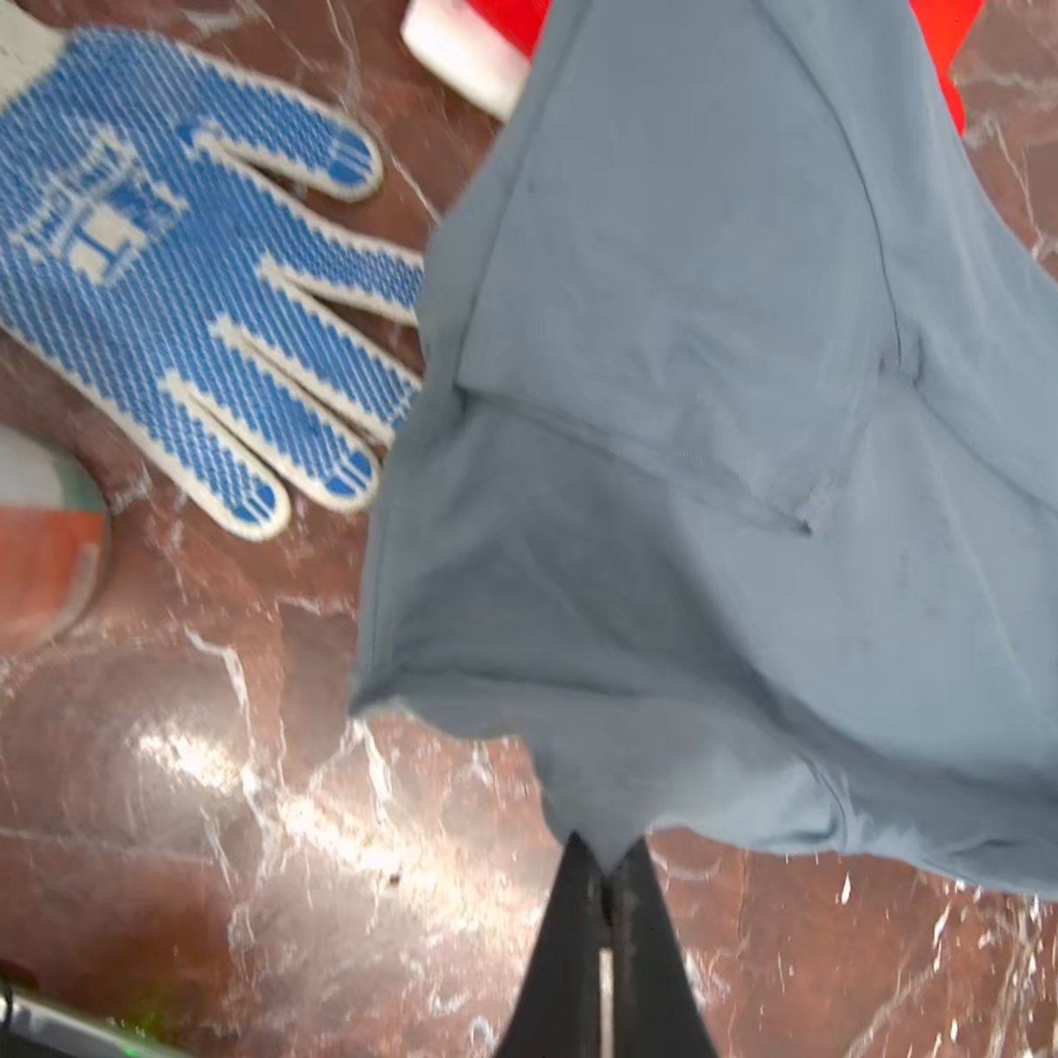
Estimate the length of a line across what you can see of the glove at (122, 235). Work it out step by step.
True size ~ 13.1 cm
Edge pixels: (24, 344), (266, 78)
Size in pixels = sqrt((266 - 24)**2 + (344 - 78)**2) = 360 px
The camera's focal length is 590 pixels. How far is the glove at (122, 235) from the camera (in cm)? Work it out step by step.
Distance = focal length * true size / size in pixels = 590 * 13.1 / 360 = 21.5 cm
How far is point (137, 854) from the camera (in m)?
0.23
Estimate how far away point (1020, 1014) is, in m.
0.36
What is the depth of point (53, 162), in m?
0.21
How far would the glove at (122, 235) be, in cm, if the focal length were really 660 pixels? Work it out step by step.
Distance = focal length * true size / size in pixels = 660 * 13.1 / 360 = 24.0 cm
